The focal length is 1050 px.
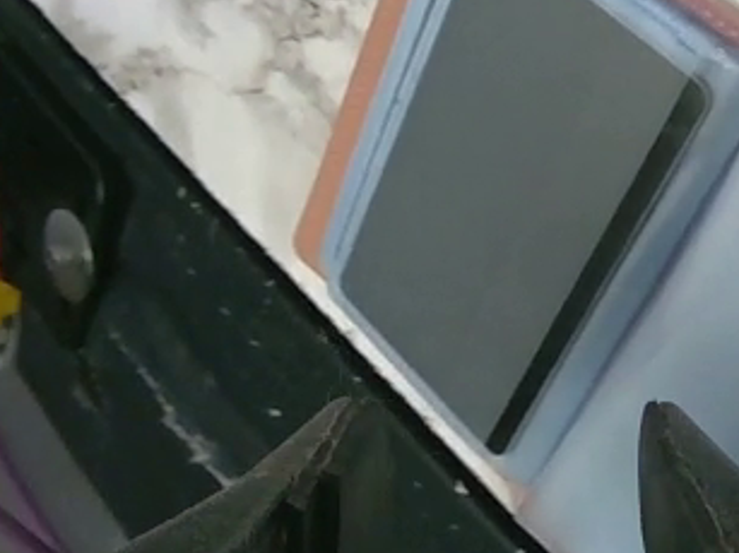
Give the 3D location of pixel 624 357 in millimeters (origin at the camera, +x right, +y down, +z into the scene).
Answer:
(44, 14, 175)

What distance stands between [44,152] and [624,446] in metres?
0.233

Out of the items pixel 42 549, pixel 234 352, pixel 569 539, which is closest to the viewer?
pixel 569 539

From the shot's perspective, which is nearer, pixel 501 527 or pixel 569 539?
pixel 569 539

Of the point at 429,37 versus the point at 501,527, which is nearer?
the point at 429,37

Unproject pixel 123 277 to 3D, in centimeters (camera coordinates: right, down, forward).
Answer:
(-7.3, 0.1, 33.4)

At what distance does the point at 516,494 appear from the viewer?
0.689 ft

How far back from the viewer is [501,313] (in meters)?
0.194

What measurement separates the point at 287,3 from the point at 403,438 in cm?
10.5

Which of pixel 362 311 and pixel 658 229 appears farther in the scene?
pixel 362 311

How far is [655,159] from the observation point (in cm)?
16.2

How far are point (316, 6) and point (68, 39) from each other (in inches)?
5.01

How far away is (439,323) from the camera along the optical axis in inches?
8.15

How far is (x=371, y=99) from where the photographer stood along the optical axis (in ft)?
0.717

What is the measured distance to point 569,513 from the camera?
18.9 cm

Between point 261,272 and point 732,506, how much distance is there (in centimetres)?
19.4

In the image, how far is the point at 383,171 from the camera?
21.2 centimetres

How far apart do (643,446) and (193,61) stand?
0.189 meters

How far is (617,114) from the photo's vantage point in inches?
6.56

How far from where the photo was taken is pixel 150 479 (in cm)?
33.6

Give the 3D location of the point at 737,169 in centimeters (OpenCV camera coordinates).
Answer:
(5.6, -1.6, 15.3)

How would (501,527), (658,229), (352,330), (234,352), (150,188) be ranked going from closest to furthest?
(658,229), (501,527), (352,330), (234,352), (150,188)

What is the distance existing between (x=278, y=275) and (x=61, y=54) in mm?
123
